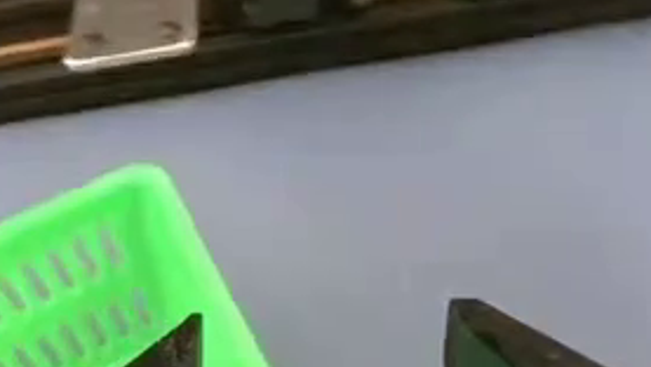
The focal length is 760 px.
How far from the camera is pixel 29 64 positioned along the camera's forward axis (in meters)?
0.28

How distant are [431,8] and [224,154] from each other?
8.8cm

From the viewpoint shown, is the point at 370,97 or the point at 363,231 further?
the point at 370,97

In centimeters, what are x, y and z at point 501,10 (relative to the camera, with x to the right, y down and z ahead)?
(5.9, -5.9, 27.2)

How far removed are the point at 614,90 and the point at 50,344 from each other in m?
0.19

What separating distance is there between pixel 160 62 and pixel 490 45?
0.12m

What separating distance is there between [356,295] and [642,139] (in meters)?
0.10

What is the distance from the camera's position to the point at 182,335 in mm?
91

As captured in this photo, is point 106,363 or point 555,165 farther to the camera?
point 555,165

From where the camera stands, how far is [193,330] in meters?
0.10

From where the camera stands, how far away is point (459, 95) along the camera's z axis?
0.26 meters

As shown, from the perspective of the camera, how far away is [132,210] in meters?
0.18

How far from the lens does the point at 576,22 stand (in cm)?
27.4

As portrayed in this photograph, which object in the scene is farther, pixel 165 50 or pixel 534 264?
pixel 165 50

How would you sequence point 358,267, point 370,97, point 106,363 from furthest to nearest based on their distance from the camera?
point 370,97 > point 358,267 > point 106,363

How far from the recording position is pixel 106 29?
0.916 ft

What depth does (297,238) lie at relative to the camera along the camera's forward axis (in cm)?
23.1

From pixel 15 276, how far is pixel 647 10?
0.22 meters

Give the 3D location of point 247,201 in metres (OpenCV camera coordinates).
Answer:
(-0.026, 0.006, 0.243)

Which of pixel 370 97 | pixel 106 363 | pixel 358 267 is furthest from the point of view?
pixel 370 97

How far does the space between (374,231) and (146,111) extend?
99 millimetres

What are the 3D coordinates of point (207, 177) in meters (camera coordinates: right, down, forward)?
(-0.040, -0.002, 0.251)

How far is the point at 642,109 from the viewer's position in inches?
9.88
